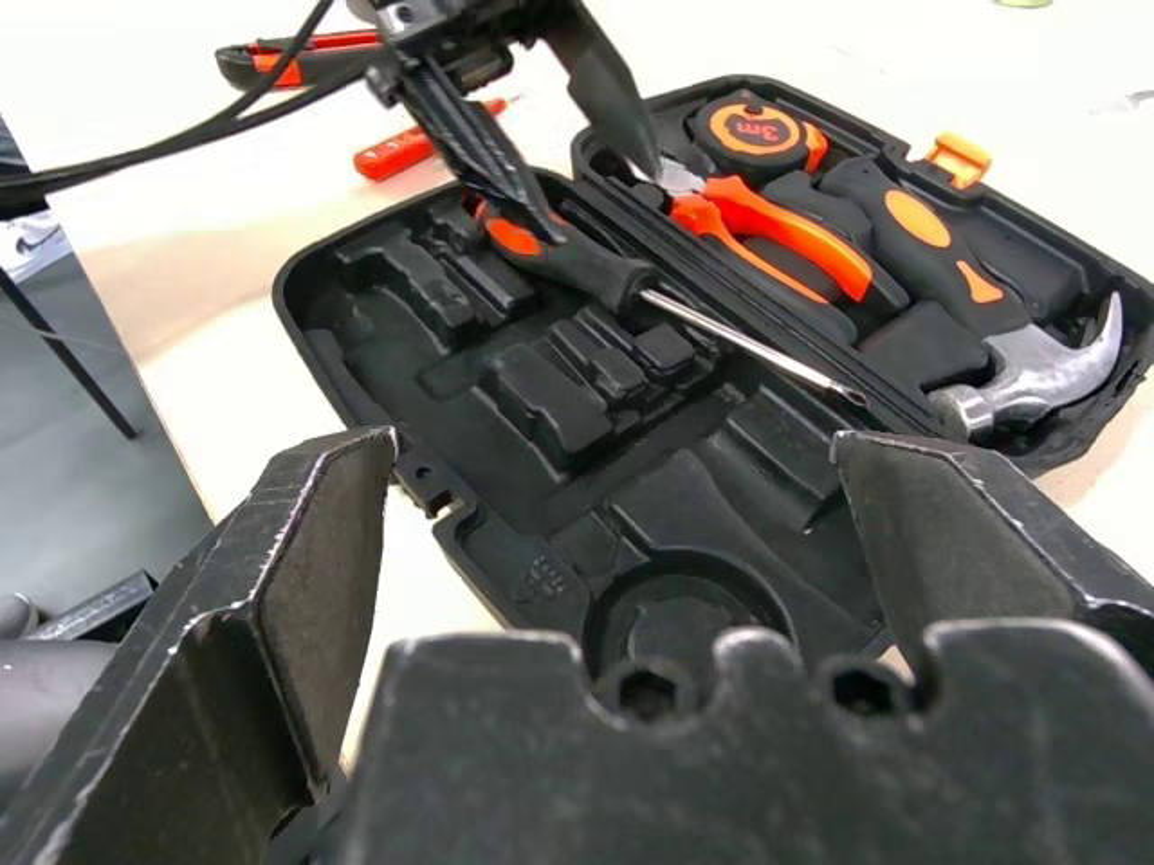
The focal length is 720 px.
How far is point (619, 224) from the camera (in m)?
0.297
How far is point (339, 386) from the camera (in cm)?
24.7
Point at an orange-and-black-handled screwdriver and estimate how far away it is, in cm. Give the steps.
Pixel: (619, 280)
Opposite edges: (479, 212), (864, 405)
Size in pixels = sqrt((864 - 479)**2 + (405 - 212)**2) = 431 px
Real size ~ 17.3 cm
Depth = focal length * real size / size in pixels = 720 * 17.3 / 431 = 28.9 cm
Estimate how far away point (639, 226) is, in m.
0.302
